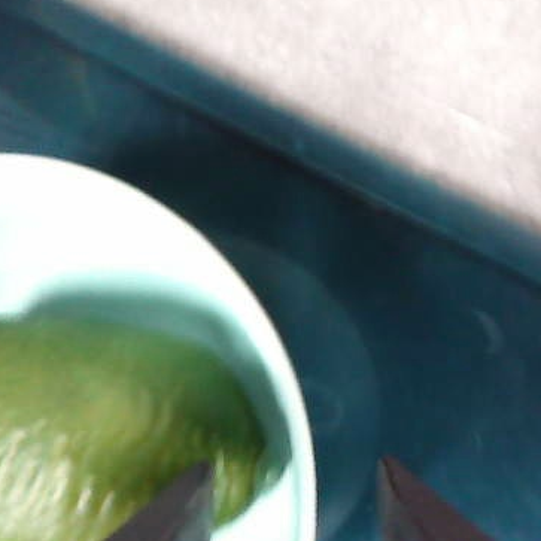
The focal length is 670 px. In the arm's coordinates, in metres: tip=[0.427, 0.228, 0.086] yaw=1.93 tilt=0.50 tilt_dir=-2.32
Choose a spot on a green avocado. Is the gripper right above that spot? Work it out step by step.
Green avocado: pixel (58, 435)
Spot straight below the gripper: (297, 482)
Error right in the image: about -0.045 m
Error up in the image: about 0.007 m
Image right, in the arm's axes = (cos(yaw), sin(yaw)) = (cos(1.93), sin(1.93)) = (-0.352, 0.936)
Image up, in the arm's axes = (-sin(yaw), cos(yaw)) = (-0.936, -0.352)
Move = error right * image right + error up * image up = -0.045 * (-0.352, 0.936) + 0.007 * (-0.936, -0.352) = (0.009, -0.045) m
Goal = tip + move = (0.427, 0.228) + (0.009, -0.045) = (0.436, 0.183) m
Length of the move = sqrt(0.009^2 + (-0.045)^2) = 0.046 m
Lined up (within 0.02 m)? 0.046 >= 0.02, so no
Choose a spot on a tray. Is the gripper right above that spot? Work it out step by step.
Tray: pixel (519, 415)
Spot straight below the gripper: (297, 482)
Error right in the image: about 0.043 m
Error up in the image: about 0.010 m
Image right, in the arm's axes = (cos(yaw), sin(yaw)) = (cos(1.93), sin(1.93)) = (-0.352, 0.936)
Image up, in the arm's axes = (-sin(yaw), cos(yaw)) = (-0.936, -0.352)
Move = error right * image right + error up * image up = 0.043 * (-0.352, 0.936) + 0.010 * (-0.936, -0.352) = (-0.024, 0.037) m
Goal = tip + move = (0.427, 0.228) + (-0.024, 0.037) = (0.403, 0.265) m
Length of the move = sqrt((-0.024)^2 + 0.037^2) = 0.044 m
Lined up (within 0.02 m)? 0.044 >= 0.02, so no
